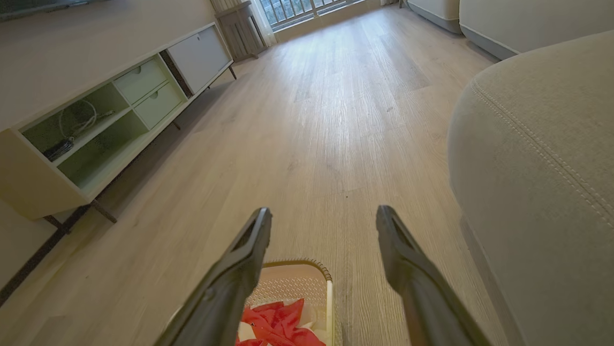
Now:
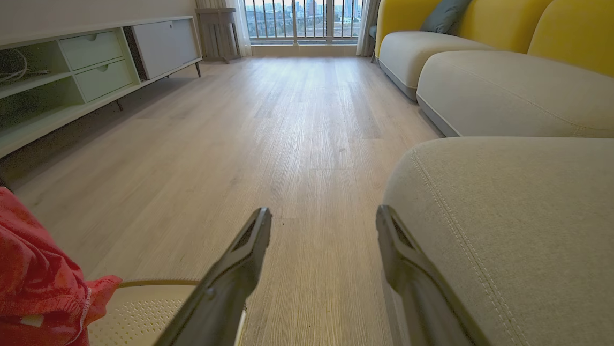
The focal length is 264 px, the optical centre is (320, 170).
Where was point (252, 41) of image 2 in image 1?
[273, 27]
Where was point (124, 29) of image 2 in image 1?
[161, 54]
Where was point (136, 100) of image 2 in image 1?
[189, 116]
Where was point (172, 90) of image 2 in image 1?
[216, 98]
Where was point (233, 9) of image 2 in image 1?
[248, 2]
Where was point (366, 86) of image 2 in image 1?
[401, 34]
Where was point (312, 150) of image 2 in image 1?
[358, 118]
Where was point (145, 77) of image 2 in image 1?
[190, 93]
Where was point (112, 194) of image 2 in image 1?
[192, 202]
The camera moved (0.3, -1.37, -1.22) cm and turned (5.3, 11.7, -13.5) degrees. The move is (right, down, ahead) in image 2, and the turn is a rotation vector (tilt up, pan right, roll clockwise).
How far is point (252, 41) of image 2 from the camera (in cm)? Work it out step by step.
Same point in image 1: (273, 27)
Lens distortion: small
With the camera's turn undone = (273, 27) rotated by (-5.3, -11.7, 13.5) degrees = (251, 38)
Parallax in y = 38 - 41 = -3 px, too small to triangulate
Depth ≈ 380.7 cm
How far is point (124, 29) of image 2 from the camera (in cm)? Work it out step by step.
Same point in image 1: (161, 54)
Lens distortion: small
With the camera's turn undone = (161, 54) rotated by (-5.3, -11.7, 13.5) degrees = (121, 24)
Parallax in y = 24 - 29 = -5 px, too small to triangulate
Depth ≈ 149.7 cm
